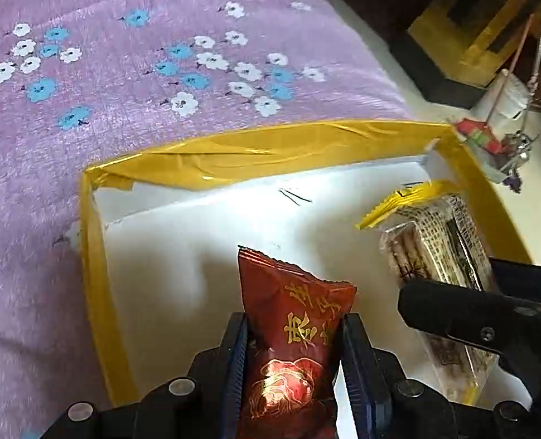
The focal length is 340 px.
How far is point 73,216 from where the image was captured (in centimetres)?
15.9

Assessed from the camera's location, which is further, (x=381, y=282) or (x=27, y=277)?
(x=381, y=282)

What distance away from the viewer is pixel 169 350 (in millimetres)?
142

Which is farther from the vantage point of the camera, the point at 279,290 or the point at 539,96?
the point at 539,96

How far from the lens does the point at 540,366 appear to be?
0.060 metres

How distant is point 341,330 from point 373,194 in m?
0.122

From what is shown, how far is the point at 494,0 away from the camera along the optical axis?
48.17 inches

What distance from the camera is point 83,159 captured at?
0.580 ft

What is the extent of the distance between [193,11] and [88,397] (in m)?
0.314

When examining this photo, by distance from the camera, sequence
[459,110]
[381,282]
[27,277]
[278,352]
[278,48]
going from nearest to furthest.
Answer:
[278,352]
[27,277]
[381,282]
[278,48]
[459,110]

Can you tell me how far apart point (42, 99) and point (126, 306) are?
0.160m

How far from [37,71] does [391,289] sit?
0.956 feet

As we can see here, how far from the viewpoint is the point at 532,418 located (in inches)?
2.08

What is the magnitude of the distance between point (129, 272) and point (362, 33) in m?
2.346

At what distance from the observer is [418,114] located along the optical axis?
5.516 ft

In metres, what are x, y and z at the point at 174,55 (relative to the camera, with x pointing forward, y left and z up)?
(0.240, 0.077, 0.129)

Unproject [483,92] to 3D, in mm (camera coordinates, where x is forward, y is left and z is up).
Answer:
(1806, -1370, 847)

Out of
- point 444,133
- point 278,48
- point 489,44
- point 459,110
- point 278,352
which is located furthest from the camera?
point 459,110

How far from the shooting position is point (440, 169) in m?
0.227

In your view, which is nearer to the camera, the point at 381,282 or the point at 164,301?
the point at 164,301

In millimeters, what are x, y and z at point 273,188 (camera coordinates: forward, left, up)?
(192, -2, 17)

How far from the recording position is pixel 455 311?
97mm

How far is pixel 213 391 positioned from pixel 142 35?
273 mm
